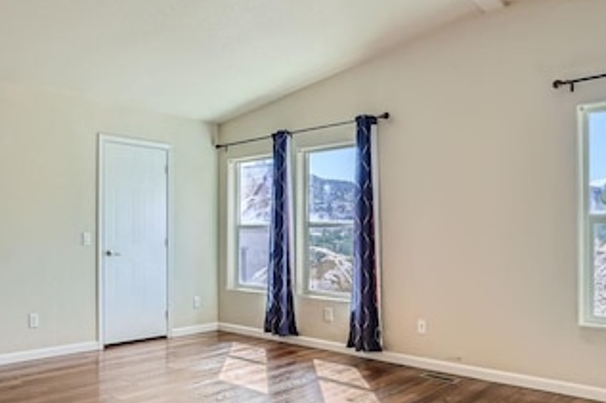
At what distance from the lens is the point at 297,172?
561cm

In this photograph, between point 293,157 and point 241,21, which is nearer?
point 241,21

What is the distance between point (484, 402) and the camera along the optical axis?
12.0 feet

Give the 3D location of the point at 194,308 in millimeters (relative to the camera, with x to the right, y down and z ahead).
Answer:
(-1223, 1194, 5979)

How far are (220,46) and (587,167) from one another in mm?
2798

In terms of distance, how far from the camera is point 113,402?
3.45 meters

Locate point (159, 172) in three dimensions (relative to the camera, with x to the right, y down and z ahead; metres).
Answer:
(-1.51, -0.29, 5.68)

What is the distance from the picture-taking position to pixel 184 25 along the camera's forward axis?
4.07m

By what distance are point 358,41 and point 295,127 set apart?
1214 mm

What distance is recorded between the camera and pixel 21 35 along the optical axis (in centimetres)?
386

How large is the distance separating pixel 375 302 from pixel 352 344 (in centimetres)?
44

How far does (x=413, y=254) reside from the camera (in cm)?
471

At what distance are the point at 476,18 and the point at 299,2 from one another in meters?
1.43

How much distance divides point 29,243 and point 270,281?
7.55ft

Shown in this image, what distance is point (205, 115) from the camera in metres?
6.02

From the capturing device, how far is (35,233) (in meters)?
4.62

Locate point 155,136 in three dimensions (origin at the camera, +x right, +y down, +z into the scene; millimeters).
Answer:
(-1533, -659, 5652)

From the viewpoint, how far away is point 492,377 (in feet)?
13.8

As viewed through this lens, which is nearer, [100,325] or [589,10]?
[589,10]

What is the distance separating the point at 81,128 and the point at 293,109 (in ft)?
6.73

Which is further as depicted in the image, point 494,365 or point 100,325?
point 100,325
